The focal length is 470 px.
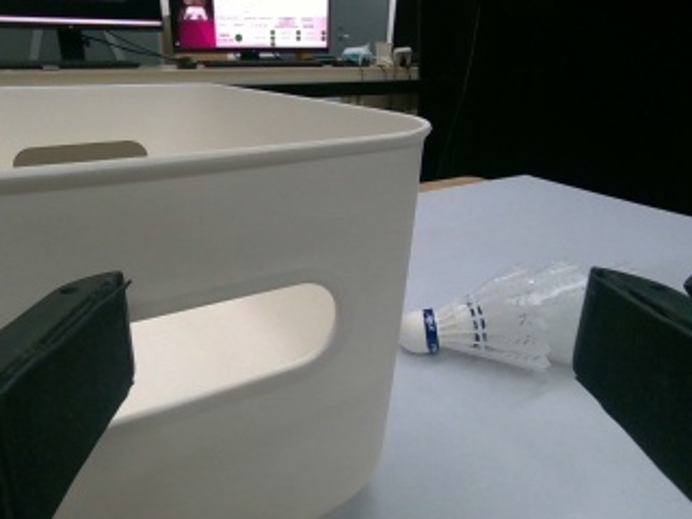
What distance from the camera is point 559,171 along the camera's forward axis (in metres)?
1.303

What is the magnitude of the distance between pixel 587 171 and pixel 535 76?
0.988 feet

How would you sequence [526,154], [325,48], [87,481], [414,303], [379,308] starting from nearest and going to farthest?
[87,481] < [379,308] < [414,303] < [526,154] < [325,48]

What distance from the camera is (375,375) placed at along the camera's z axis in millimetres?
161

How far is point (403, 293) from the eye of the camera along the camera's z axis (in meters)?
0.161

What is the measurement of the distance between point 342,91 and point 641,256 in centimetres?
119.4

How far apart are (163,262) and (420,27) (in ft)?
5.417

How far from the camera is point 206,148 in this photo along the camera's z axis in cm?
31.5

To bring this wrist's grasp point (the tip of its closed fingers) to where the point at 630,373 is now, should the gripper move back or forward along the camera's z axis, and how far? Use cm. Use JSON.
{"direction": "back", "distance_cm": 2.8}

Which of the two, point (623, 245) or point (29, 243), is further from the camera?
point (623, 245)

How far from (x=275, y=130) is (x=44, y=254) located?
169 mm

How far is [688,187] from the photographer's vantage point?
3.451 ft

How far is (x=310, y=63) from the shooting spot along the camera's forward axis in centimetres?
179.3

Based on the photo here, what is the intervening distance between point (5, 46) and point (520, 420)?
2.276m

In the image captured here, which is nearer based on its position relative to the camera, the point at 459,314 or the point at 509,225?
the point at 459,314

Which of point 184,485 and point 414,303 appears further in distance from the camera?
point 414,303

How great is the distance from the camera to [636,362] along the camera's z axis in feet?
0.277

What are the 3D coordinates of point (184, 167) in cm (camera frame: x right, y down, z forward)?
(-3.3, -1.9, 9.5)

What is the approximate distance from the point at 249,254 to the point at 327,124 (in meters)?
0.108

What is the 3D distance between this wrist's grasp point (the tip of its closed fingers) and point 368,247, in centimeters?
2.3

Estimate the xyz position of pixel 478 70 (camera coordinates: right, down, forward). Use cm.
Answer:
(39.9, -57.4, 146.0)

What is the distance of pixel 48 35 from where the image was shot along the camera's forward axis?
1714 millimetres

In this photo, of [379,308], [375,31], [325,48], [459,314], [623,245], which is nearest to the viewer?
[379,308]

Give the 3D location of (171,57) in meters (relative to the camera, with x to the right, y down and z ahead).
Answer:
(-0.646, -0.750, 1.681)

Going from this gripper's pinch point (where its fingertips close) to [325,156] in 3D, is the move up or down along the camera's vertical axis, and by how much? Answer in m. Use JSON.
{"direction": "up", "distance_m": 0.032}

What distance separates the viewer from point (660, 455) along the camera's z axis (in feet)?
0.266

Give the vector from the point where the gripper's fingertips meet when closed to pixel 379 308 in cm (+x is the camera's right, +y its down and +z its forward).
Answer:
(1.1, 0.8, 3.4)
